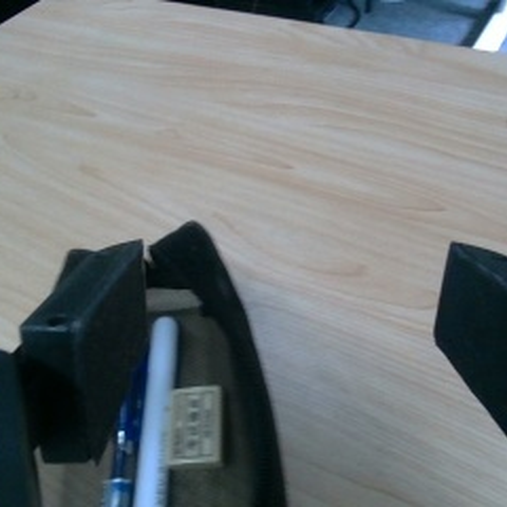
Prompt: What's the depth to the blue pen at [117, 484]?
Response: It's 18.9 centimeters away.

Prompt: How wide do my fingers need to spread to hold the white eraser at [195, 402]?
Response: Something like 2.3 centimeters.

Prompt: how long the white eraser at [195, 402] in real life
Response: Estimated 3.5 centimeters.

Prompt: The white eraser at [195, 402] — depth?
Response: The camera is 20.9 centimeters from the white eraser at [195, 402].

